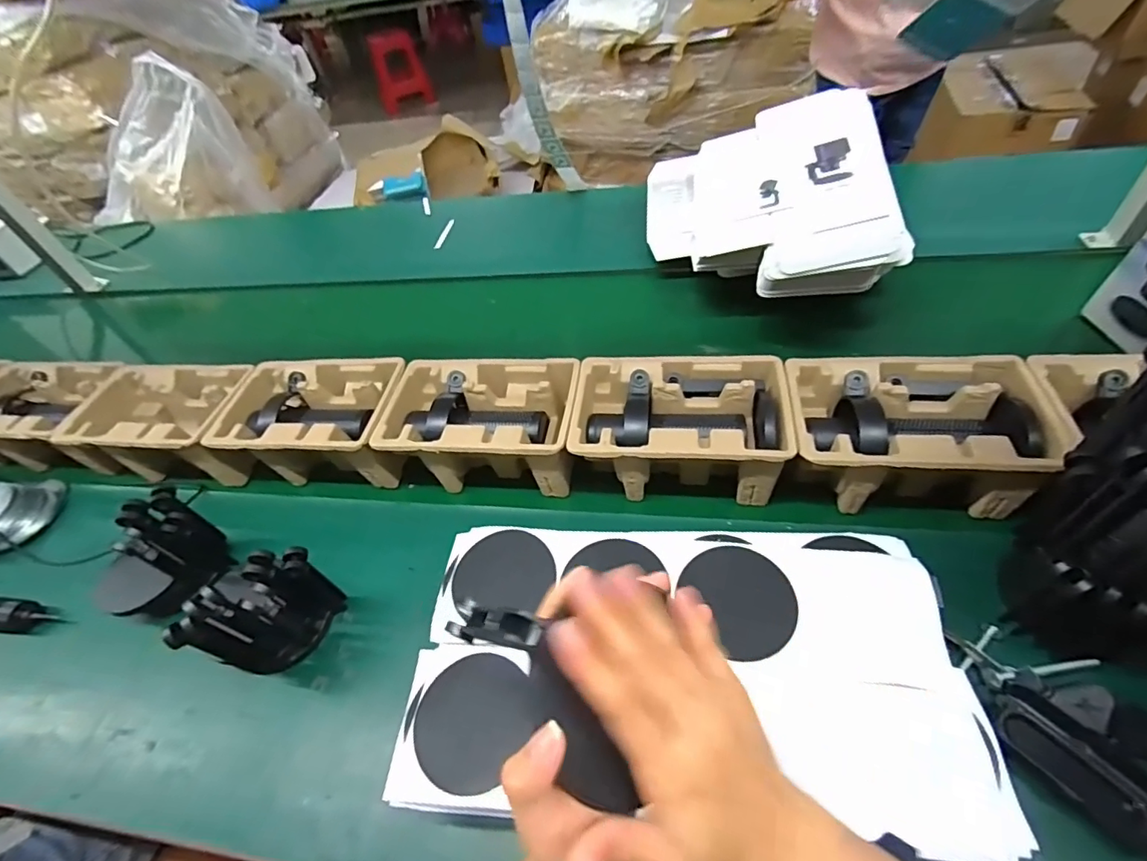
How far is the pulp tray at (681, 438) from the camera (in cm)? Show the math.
Edges: (566, 438), (796, 438)
Actual size ≈ 26.3 cm
Size in pixels = 796 - 566 = 230 px
Focal length ≈ 510 px
Distance from the camera = focal length * actual size / size in pixels = 510 * 26.3 / 230 = 58.3 cm
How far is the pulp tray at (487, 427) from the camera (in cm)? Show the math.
Edges: (373, 431), (568, 430)
Actual size ≈ 24.2 cm
Size in pixels = sqrt((568 - 373)^2 + (431 - 430)^2) = 195 px
Distance from the camera = focal length * actual size / size in pixels = 510 * 24.2 / 195 = 63.3 cm
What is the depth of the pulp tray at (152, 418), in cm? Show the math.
Edges: (68, 455), (248, 456)
Actual size ≈ 25.9 cm
Size in pixels = sqrt((248 - 68)^2 + (456 - 455)^2) = 180 px
Distance from the camera = focal length * actual size / size in pixels = 510 * 25.9 / 180 = 73.4 cm
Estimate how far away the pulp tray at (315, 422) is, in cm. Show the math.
Edges: (201, 442), (403, 361)
Actual size ≈ 29.4 cm
Size in pixels = sqrt((403 - 201)^2 + (442 - 361)^2) = 218 px
Distance from the camera = focal length * actual size / size in pixels = 510 * 29.4 / 218 = 68.8 cm
